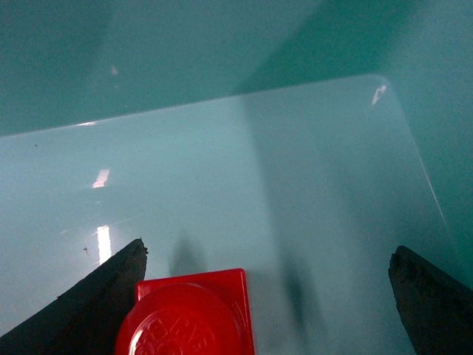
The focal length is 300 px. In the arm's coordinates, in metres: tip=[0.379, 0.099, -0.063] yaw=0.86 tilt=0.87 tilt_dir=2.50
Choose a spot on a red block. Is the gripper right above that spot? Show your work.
Red block: at (188, 314)
Going straight down, the gripper lands at: (265, 257)
Offset right in the picture ≈ -0.018 m
Offset up in the picture ≈ -0.018 m
Picture right, in the arm's axes = (cos(yaw), sin(yaw)) = (cos(0.86), sin(0.86)) = (0.652, 0.758)
Picture up, in the arm's axes = (-sin(yaw), cos(yaw)) = (-0.758, 0.652)
Move = offset right × picture right + offset up × picture up = -0.018 × (0.652, 0.758) + (-0.018) × (-0.758, 0.652) = (0.002, -0.025) m
Goal = tip + move = (0.379, 0.099) + (0.002, -0.025) = (0.381, 0.074) m
Length of the move = √(0.002² + (-0.025)²) = 0.025 m
Lined up (within 0.02 m)? 0.025 ≥ 0.02, so no
